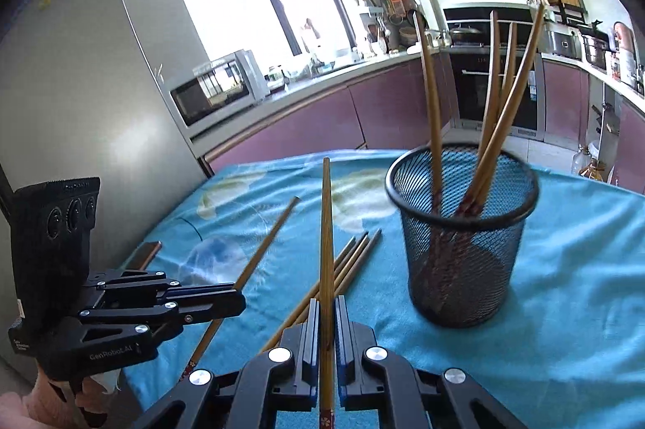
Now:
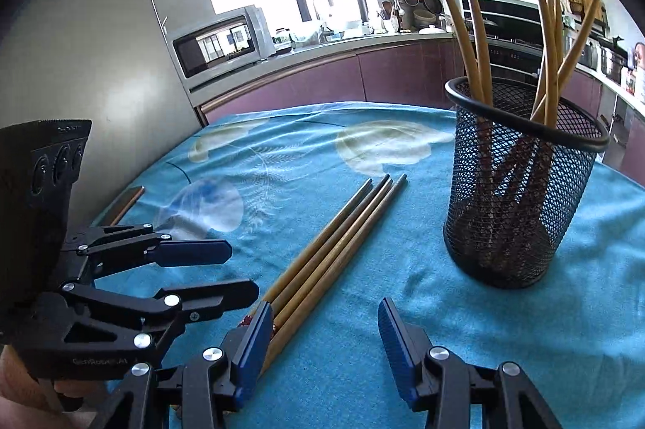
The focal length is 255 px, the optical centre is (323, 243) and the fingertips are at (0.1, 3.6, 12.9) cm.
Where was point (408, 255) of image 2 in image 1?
[377, 305]
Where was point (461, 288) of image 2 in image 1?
[418, 330]
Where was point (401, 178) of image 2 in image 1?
[376, 233]
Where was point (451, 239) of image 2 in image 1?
[412, 290]
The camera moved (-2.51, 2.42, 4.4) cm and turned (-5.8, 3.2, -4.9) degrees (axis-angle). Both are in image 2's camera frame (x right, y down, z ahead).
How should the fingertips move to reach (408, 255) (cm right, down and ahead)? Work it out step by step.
Match in image 1: (377, 305)
Lens distortion: small
Corrected for the turn = (377, 305) rotated by (5.8, -3.2, 4.9) degrees = (357, 281)
Shift in x = 357 − 408 = -51 px
Pixels from centre = 357 − 323 = 34 px
Depth = (focal length × move right − pixels from centre × move ahead) / shift = (255 × (-2.51) − 34 × 4.4) / (-51) = (-640.05 − 149.6) / (-51) = -789.65 / (-51) = 15.5 cm
Right of the camera ≈ 5.4 cm
Down from the camera ≈ 0.8 cm
From the fingertips = (right, down, depth) − fingertips = (5.4, 0.8, 15.5) − (0.1, 3.6, 12.9) = (5.3, -2.8, 2.6) cm
Between the fingers? no
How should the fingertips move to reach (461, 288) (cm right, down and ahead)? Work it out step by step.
Match in image 1: (418, 330)
Lens distortion: too large to triangulate
Estimated depth ≈ 12.8 cm
Right of the camera ≈ 7.8 cm
Down from the camera ≈ 2.5 cm
From the fingertips = (right, down, depth) − fingertips = (7.8, 2.5, 12.8) − (0.1, 3.6, 12.9) = (7.7, -1.1, -0.1) cm
Between the fingers? no
